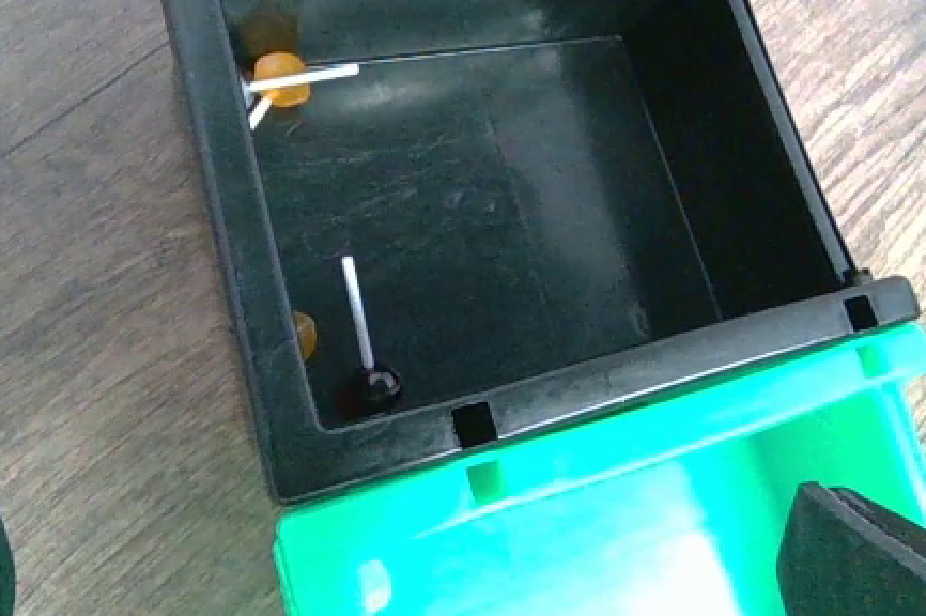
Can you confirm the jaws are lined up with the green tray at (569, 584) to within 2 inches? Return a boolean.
false

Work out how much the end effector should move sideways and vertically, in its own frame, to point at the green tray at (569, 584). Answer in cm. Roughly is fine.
The gripper should go 5 centimeters right and 10 centimeters down.

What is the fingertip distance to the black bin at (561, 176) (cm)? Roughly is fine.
17 centimeters, roughly.

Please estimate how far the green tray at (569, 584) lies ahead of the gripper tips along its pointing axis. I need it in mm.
Approximately 87 millimeters.

